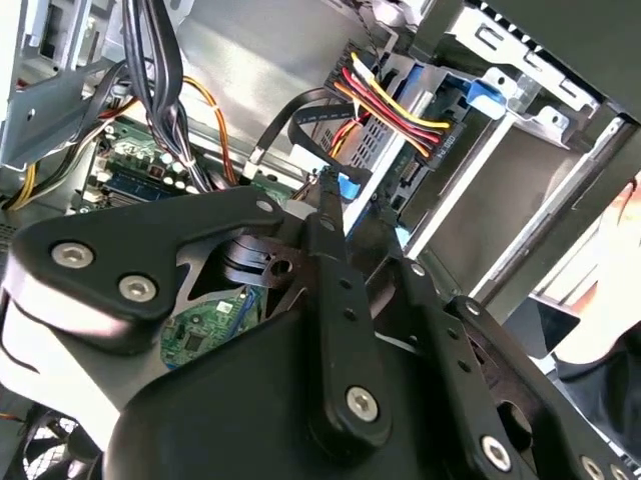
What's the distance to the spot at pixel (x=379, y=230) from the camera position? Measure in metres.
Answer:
About 0.140 m.
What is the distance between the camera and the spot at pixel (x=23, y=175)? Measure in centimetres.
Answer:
About 29.8 cm.
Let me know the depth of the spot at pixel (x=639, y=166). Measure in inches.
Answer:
About 7.2 in.
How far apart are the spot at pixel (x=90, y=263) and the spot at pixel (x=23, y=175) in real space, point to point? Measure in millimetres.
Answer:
About 299 mm.
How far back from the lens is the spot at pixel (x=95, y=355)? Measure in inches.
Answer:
About 2.6 in.
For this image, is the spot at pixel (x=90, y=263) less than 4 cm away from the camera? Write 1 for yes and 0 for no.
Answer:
0
